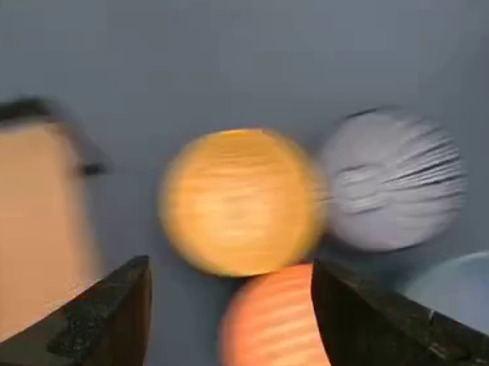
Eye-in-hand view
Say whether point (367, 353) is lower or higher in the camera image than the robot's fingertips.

Lower.

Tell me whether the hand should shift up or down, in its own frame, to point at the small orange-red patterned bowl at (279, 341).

Down.

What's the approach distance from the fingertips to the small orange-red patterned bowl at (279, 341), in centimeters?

Roughly 17.7 cm.

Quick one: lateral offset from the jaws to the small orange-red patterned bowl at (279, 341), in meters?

Right 0.057 m.

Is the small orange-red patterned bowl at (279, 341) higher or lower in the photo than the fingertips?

Lower.

